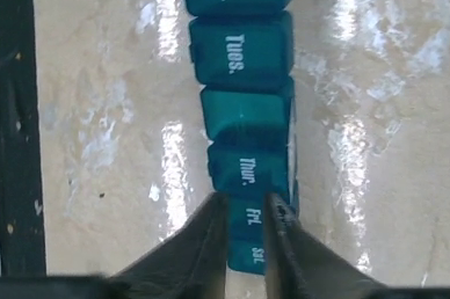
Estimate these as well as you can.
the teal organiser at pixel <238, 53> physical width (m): 0.03
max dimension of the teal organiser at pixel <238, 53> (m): 0.04
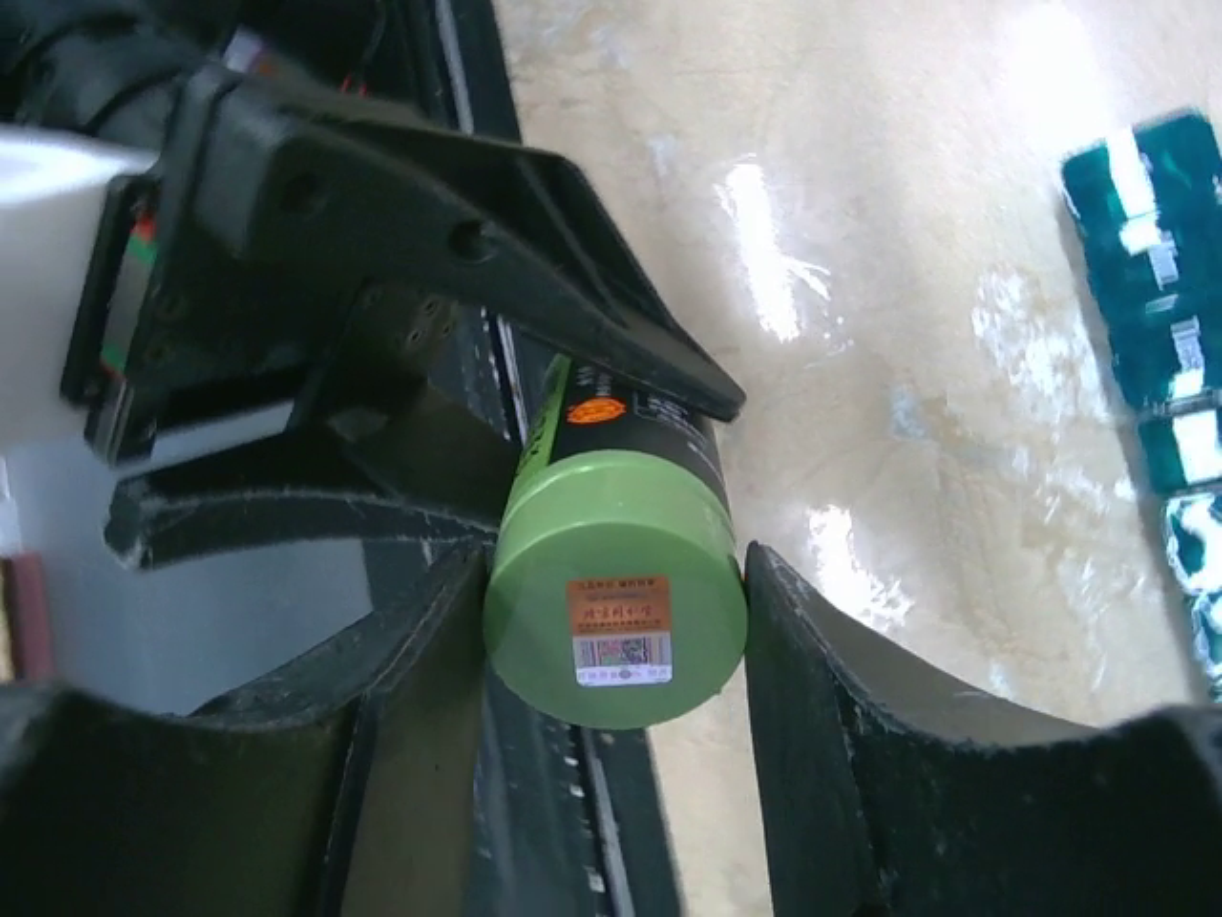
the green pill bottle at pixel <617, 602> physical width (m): 0.05
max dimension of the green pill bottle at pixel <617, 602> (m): 0.07
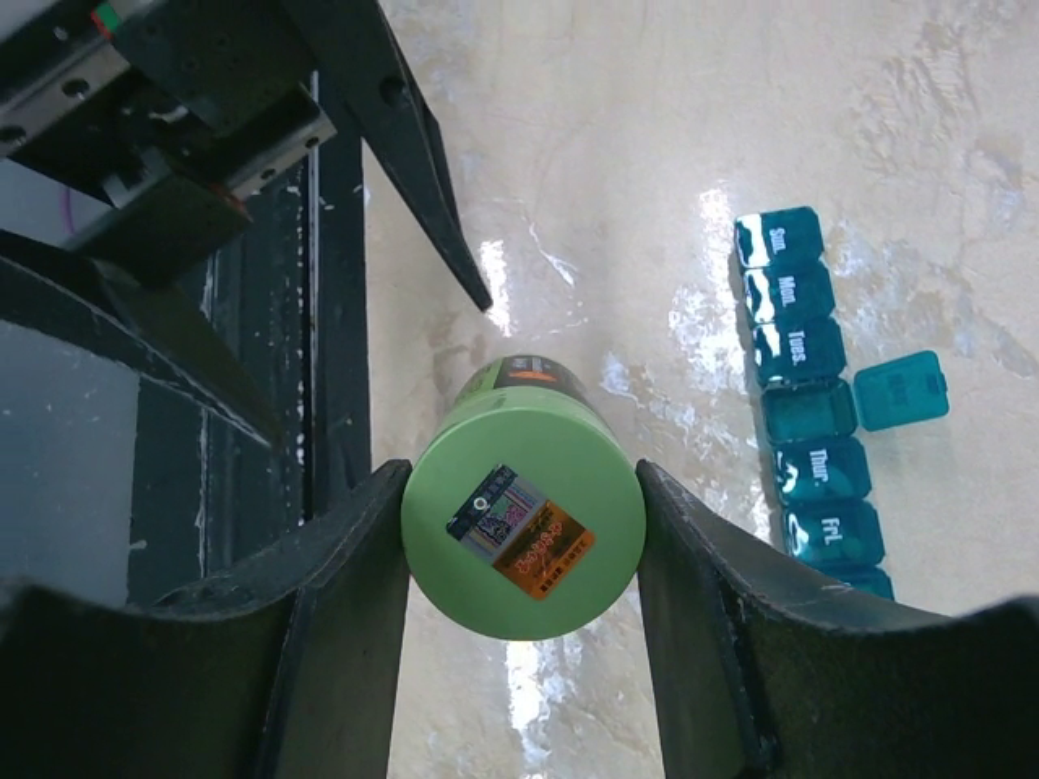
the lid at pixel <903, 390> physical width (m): 0.03
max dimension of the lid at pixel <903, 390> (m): 0.04
